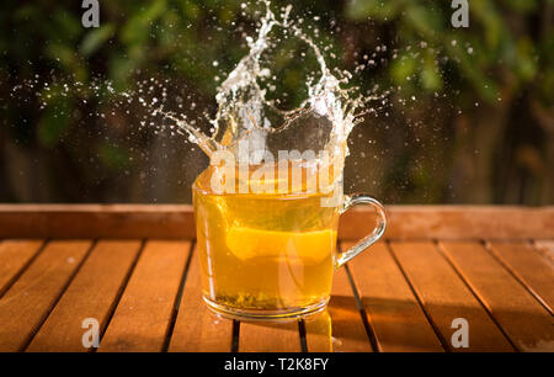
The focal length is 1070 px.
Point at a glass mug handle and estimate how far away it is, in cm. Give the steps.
Location: (367, 238)
Edge pixels: (340, 266), (371, 196)
Size in the image = sqrt((371 - 340)**2 + (266 - 196)**2) = 77 px
Physical size ~ 4.8 cm
Distance from the camera = focal length * physical size / size in the image = 1070 * 4.8 / 77 = 66.7 cm
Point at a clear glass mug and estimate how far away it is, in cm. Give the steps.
Location: (271, 249)
Edge pixels: (200, 254), (382, 234)
Size in the image = sqrt((382 - 200)**2 + (254 - 234)**2) = 183 px
Physical size ~ 10.8 cm
Distance from the camera = focal length * physical size / size in the image = 1070 * 10.8 / 183 = 63.1 cm
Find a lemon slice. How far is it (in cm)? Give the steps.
Location: (281, 244)
Edge pixels: (227, 242), (334, 244)
Size in the image = sqrt((334 - 227)**2 + (244 - 242)**2) = 107 px
Physical size ~ 6.3 cm
Distance from the camera = focal length * physical size / size in the image = 1070 * 6.3 / 107 = 63.0 cm
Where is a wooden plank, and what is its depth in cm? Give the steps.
Location: (448, 297)
Edge pixels: (400, 242), (495, 351)
Size in the image = sqrt((495 - 400)**2 + (351 - 242)**2) = 145 px
Physical size ~ 9.4 cm
Distance from the camera = focal length * physical size / size in the image = 1070 * 9.4 / 145 = 69.4 cm
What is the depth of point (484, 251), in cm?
78.9
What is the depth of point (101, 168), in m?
0.952
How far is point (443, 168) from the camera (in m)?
0.991
